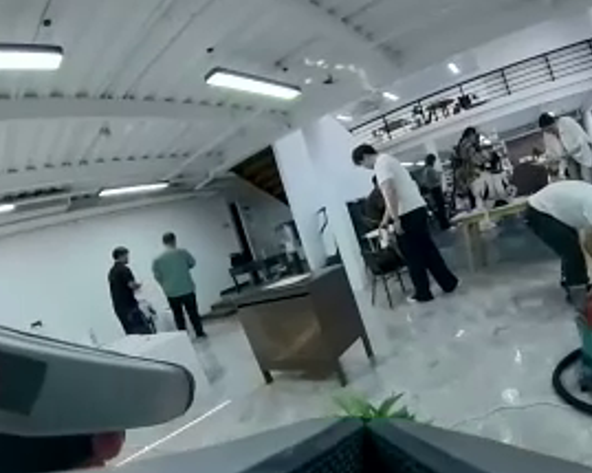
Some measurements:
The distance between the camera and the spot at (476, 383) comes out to 1.5 m.
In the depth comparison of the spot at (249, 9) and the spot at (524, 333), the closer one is the spot at (524, 333).
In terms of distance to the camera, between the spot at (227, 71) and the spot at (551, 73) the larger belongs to the spot at (551, 73).
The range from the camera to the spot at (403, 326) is 2.7 m.
